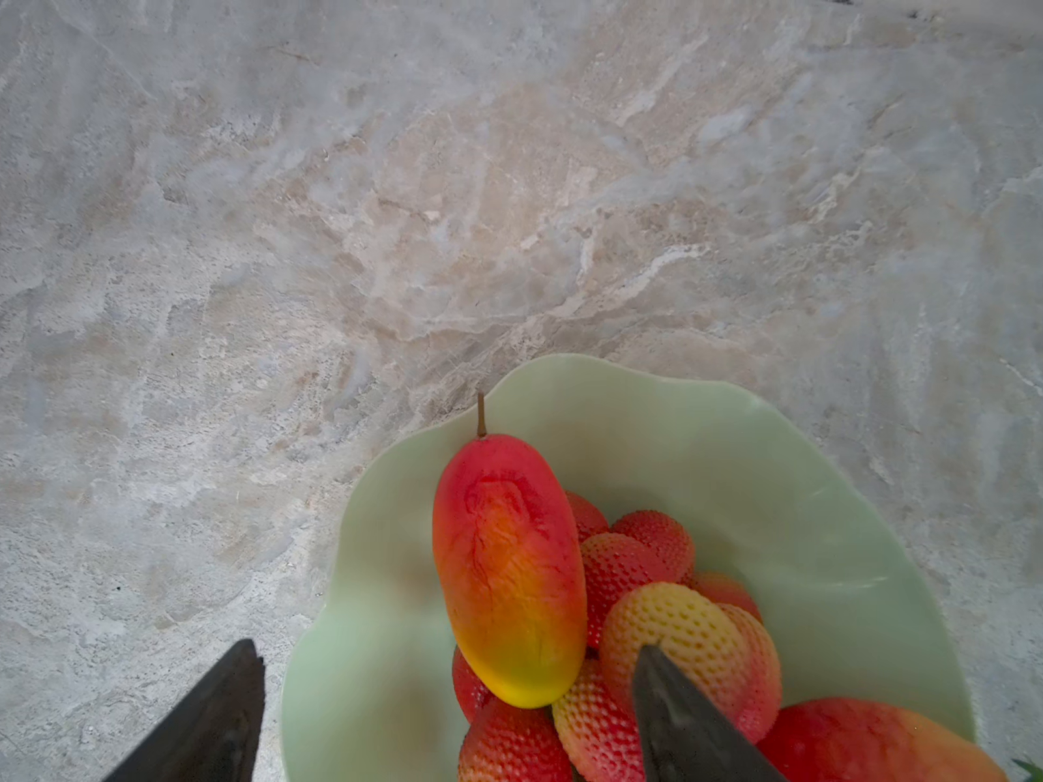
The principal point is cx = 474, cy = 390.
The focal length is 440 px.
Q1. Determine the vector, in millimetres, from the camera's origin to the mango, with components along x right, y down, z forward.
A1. 12, 45, 122

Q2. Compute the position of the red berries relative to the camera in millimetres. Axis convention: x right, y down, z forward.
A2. 56, 57, 118

